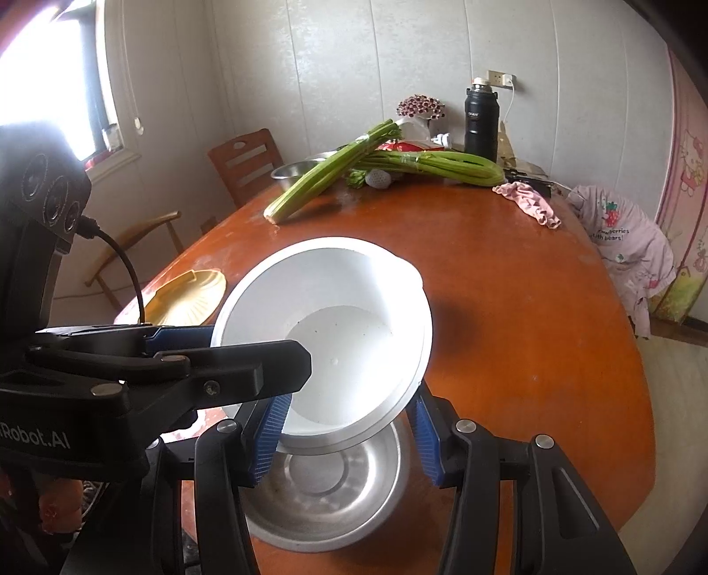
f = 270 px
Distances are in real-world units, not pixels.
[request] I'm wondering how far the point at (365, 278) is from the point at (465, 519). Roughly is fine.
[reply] 12 centimeters
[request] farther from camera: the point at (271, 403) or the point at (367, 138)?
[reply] The point at (367, 138)
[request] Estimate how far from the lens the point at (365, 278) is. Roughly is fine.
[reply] 14 centimeters
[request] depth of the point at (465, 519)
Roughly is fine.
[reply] 4 centimeters
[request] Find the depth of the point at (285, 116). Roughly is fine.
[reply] 112 centimeters
